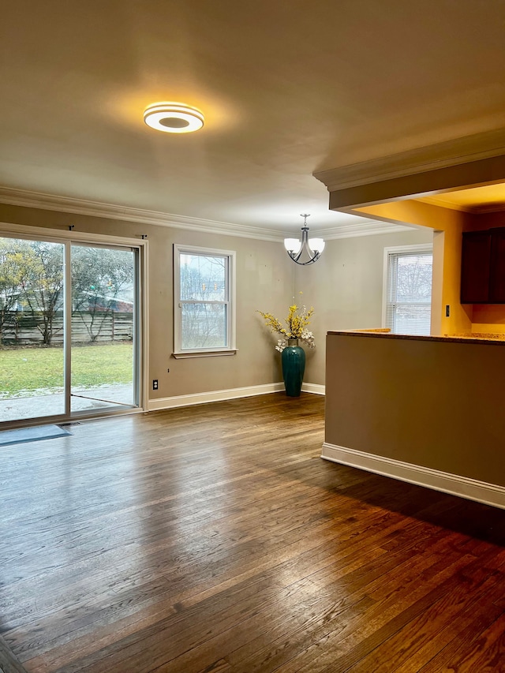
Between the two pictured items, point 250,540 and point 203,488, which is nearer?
point 250,540

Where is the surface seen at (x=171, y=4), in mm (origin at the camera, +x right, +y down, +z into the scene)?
(-306, -1257, 1817)

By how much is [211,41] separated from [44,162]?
242cm

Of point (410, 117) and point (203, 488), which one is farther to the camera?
point (203, 488)

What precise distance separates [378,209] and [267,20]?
2619 millimetres

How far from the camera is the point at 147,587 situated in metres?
2.29

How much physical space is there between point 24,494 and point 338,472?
2.40m

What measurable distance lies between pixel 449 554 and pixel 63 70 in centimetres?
323

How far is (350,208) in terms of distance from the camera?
418cm

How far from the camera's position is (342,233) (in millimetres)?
7016

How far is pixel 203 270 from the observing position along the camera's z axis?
267 inches

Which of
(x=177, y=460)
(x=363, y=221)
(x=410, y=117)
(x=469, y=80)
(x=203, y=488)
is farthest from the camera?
(x=363, y=221)

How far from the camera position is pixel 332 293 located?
7250mm

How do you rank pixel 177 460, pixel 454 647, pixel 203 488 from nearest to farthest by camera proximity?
pixel 454 647 → pixel 203 488 → pixel 177 460

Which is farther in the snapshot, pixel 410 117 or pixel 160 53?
pixel 410 117

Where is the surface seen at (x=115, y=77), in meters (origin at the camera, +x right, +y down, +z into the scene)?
(-0.69, -1.31, 2.43)

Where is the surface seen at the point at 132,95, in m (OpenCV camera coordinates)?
(-0.66, -1.32, 2.62)

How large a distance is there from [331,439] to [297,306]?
3721mm

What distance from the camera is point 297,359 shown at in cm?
715

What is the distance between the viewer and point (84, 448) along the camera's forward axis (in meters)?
4.53

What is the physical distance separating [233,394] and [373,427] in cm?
338

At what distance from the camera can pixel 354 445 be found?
13.6 ft

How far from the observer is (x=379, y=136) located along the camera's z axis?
3.27 metres
